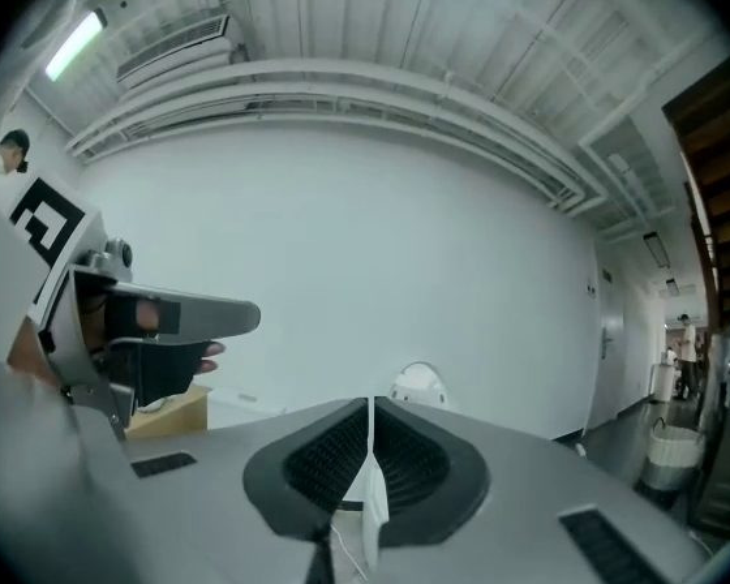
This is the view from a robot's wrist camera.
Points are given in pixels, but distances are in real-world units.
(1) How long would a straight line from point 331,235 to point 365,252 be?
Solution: 21 cm
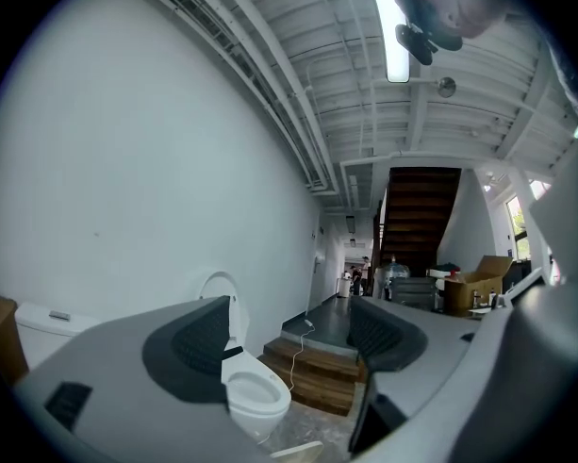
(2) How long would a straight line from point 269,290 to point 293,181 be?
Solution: 144 cm
